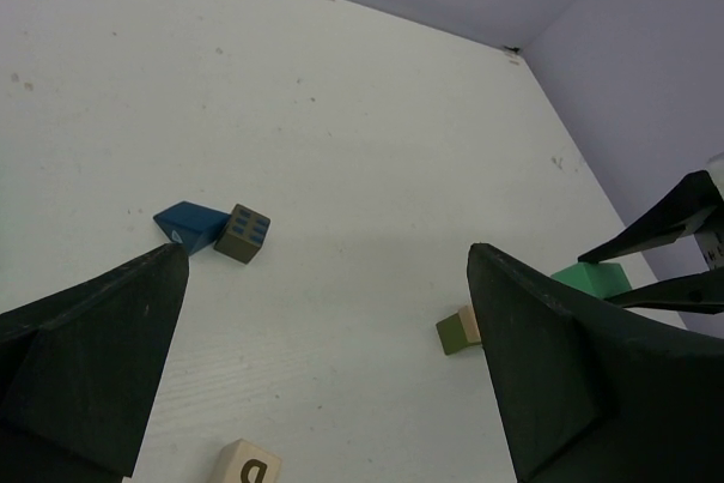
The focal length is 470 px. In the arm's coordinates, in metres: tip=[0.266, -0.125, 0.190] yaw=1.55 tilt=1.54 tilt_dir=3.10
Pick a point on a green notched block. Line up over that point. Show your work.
Green notched block: at (600, 279)
Going straight down, the gripper lands at: (178, 423)
Gap right in the image ≈ 0.246 m
Gap up in the image ≈ 0.091 m
Image right, in the arm's axes = (cos(yaw), sin(yaw)) = (cos(1.55), sin(1.55)) = (0.021, 1.000)
Image up, in the arm's axes = (-sin(yaw), cos(yaw)) = (-1.000, 0.021)
Move = gap right · image right + gap up · image up = 0.246 · (0.021, 1.000) + 0.091 · (-1.000, 0.021) = (-0.086, 0.248) m
Goal = tip + move = (0.266, -0.125) + (-0.086, 0.248) = (0.180, 0.123) m
Length of the move = √((-0.086)² + 0.248²) = 0.262 m
Already lined up (within 0.02 m)? 0.262 ≥ 0.02, so no
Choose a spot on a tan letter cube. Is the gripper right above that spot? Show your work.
Tan letter cube: at (241, 464)
Going straight down, the gripper lands at: (178, 423)
Gap right in the image ≈ 0.033 m
Gap up in the image ≈ -0.023 m
Image right, in the arm's axes = (cos(yaw), sin(yaw)) = (cos(1.55), sin(1.55)) = (0.021, 1.000)
Image up, in the arm's axes = (-sin(yaw), cos(yaw)) = (-1.000, 0.021)
Move = gap right · image right + gap up · image up = 0.033 · (0.021, 1.000) + (-0.023) · (-1.000, 0.021) = (0.024, 0.033) m
Goal = tip + move = (0.266, -0.125) + (0.024, 0.033) = (0.290, -0.092) m
Length of the move = √(0.024² + 0.033²) = 0.041 m
Lined up (within 0.02 m)? 0.041 ≥ 0.02, so no
